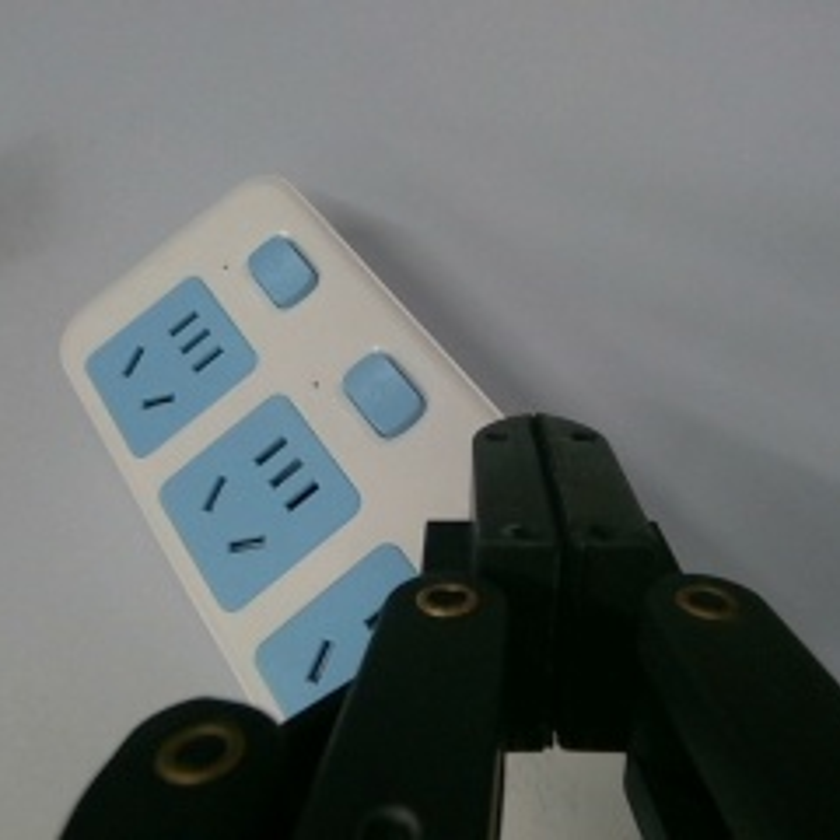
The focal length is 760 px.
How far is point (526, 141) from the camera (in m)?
0.206
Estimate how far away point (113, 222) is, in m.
0.233
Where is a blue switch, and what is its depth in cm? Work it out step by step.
Position in the image: (379, 390)
Edges: (361, 413), (407, 375)
Span in the image = √((407 - 361)² + (413 - 375)²) = 60 px
Actual span ≈ 1.2 cm
Distance from the camera = focal length · actual span / span in the image = 760 · 1.2 / 60 = 15.2 cm
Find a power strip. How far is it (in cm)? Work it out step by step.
Position in the image: (288, 411)
Edges: (159, 537), (422, 333)
Span in the image = √((422 - 159)² + (537 - 333)²) = 333 px
Actual span ≈ 6.8 cm
Distance from the camera = focal length · actual span / span in the image = 760 · 6.8 / 333 = 15.5 cm
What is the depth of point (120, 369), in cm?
17.4
